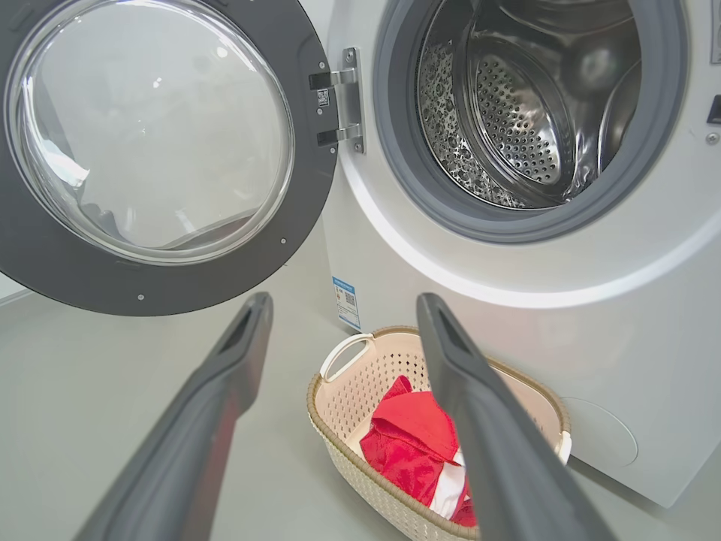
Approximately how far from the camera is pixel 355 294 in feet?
2.32

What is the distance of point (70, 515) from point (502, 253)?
2.356 feet

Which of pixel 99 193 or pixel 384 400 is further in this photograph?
pixel 384 400

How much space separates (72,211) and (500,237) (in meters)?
0.49

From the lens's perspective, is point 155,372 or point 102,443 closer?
point 102,443

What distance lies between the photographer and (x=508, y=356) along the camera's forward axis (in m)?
0.52

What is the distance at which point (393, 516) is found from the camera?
0.43 metres

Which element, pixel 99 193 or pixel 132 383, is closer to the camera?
pixel 99 193

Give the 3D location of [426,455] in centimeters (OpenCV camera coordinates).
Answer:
(8.2, 23.3, 45.5)

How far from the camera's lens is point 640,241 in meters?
0.37

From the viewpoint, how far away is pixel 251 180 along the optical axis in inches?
18.17

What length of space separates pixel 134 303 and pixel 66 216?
0.13m

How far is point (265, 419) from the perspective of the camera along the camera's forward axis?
2.056 ft

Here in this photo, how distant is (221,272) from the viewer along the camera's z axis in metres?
0.49

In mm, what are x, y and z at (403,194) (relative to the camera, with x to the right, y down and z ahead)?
(60, -111, 553)

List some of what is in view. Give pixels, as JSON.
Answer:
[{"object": "drum", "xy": [511, 128]}]

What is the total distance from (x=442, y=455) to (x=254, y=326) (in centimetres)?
43.3

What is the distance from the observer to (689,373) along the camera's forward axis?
0.37 metres
